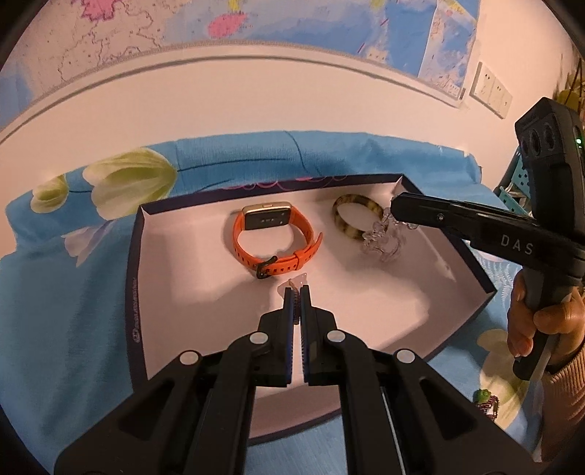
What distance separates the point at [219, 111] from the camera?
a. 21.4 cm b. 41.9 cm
a.

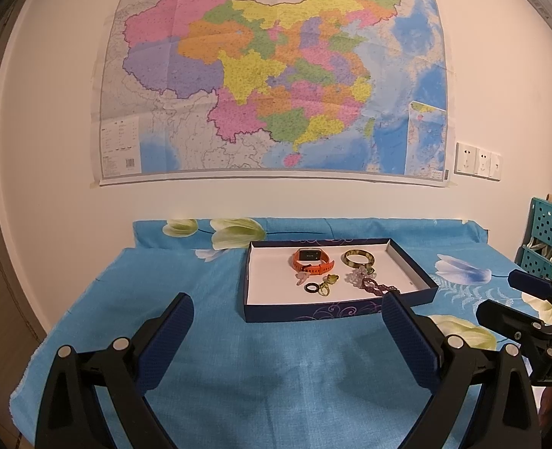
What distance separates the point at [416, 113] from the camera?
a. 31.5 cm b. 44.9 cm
b.

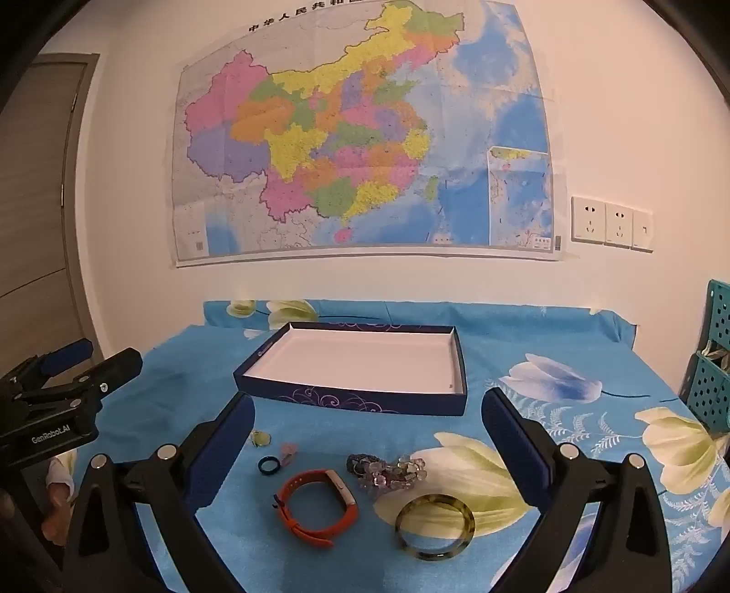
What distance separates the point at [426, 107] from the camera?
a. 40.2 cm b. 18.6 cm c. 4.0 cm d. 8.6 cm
a.

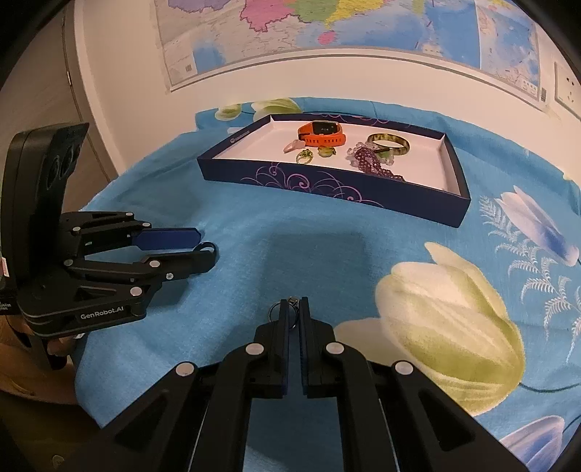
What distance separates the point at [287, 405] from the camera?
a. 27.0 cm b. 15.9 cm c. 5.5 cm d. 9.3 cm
d.

